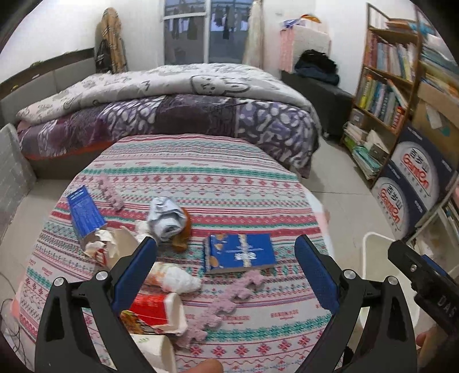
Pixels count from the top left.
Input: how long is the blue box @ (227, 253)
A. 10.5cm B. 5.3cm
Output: A. 10.5cm
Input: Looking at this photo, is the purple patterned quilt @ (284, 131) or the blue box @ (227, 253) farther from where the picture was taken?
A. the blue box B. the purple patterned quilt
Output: B. the purple patterned quilt
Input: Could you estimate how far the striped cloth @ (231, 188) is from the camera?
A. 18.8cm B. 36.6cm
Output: B. 36.6cm
